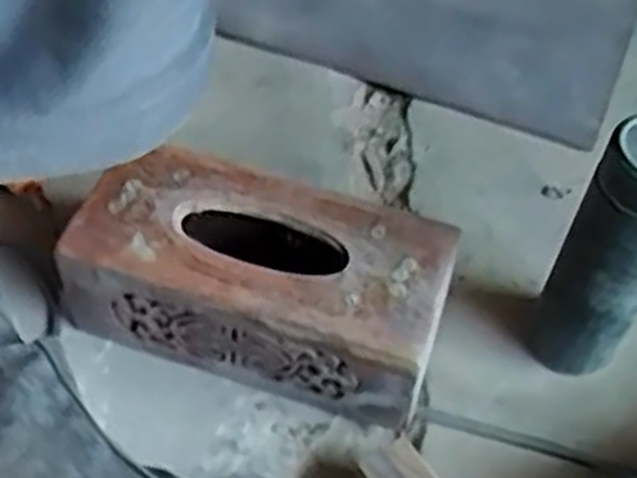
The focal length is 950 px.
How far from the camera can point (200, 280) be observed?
63.8 centimetres

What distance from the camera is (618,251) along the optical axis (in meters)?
0.616

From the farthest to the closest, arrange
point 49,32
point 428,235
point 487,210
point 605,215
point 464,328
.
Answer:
point 487,210
point 464,328
point 428,235
point 605,215
point 49,32

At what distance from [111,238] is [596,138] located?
0.464 metres

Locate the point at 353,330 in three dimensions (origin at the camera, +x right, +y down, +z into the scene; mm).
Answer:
(23, 60, 622)

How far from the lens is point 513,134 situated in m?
0.898

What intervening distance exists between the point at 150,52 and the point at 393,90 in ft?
2.243

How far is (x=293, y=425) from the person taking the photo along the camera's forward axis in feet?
2.252

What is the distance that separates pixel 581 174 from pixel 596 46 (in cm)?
14.7

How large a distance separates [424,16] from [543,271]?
274 mm

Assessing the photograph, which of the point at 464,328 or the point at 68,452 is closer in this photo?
the point at 68,452

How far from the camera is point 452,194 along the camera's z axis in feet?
2.783

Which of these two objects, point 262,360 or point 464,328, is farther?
point 464,328

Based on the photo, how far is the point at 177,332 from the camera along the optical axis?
0.679m

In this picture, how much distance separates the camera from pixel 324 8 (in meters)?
0.937

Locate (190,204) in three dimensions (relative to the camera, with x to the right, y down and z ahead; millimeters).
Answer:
(-92, -25, 687)

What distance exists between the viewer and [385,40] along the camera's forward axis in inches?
35.71

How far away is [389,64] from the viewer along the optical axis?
90.9 centimetres

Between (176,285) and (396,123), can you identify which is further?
(396,123)

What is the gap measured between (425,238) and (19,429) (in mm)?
445

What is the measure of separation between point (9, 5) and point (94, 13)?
0.081ft

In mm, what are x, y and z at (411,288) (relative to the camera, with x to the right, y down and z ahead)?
(64, 34, 647)

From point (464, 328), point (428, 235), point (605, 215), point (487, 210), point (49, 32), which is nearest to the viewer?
point (49, 32)
